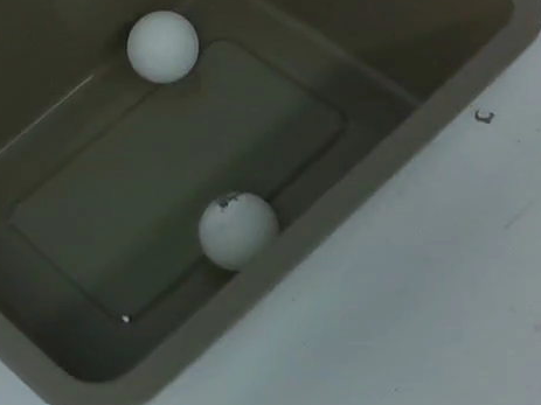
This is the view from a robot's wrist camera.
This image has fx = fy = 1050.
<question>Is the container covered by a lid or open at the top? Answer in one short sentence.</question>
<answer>The container is open at the top.</answer>
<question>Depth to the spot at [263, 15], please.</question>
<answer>From where the picture was taken, the spot at [263, 15] is about 62 cm away.</answer>
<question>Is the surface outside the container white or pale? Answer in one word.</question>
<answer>Yes</answer>
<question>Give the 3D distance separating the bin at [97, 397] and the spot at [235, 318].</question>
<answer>The distance from the bin at [97, 397] to the spot at [235, 318] is 6 cm.</answer>
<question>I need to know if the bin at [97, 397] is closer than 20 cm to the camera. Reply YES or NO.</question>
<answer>NO</answer>
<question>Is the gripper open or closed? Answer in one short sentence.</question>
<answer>The gripper can't be seen in this photo, so there's no telling whether it is open or closed.</answer>
